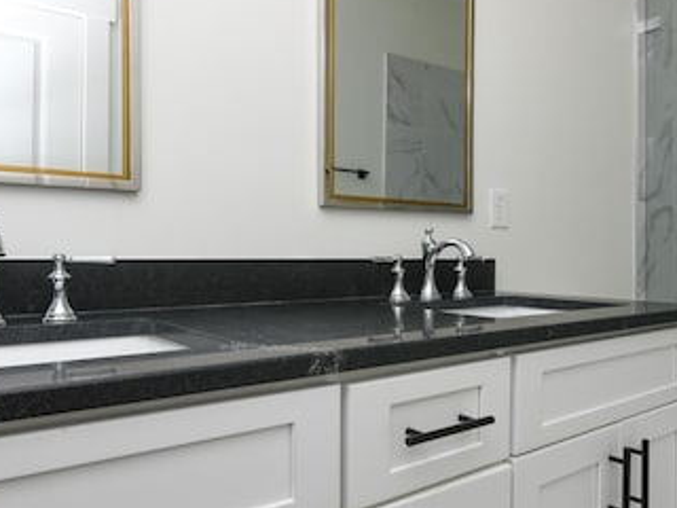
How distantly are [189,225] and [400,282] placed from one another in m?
0.50

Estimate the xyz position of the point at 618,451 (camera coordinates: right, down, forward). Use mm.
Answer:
(510, 361, 1165)

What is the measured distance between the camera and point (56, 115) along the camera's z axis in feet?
3.63

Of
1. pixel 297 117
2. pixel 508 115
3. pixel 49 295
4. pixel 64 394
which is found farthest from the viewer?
pixel 508 115

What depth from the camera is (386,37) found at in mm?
1573

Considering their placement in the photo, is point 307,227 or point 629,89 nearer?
point 307,227

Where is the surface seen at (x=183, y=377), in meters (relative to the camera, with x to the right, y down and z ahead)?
(-0.15, 0.12, 0.62)

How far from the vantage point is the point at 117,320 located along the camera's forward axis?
1.00 metres

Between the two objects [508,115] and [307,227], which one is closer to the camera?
[307,227]

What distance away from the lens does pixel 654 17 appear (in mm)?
2367

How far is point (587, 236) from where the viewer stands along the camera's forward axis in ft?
6.96

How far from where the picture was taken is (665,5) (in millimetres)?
2377

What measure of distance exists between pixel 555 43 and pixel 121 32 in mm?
1365

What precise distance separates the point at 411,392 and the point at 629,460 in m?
0.58

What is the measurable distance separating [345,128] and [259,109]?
220 millimetres

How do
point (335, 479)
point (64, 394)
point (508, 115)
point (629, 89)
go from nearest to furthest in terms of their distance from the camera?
1. point (64, 394)
2. point (335, 479)
3. point (508, 115)
4. point (629, 89)

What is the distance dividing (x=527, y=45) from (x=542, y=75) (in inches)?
4.0

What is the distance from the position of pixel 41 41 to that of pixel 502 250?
1.24 m

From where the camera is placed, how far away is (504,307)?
5.04ft

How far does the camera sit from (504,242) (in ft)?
6.08

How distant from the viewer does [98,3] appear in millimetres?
1147

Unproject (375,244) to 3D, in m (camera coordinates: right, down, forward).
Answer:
(0.09, -0.02, 1.54)
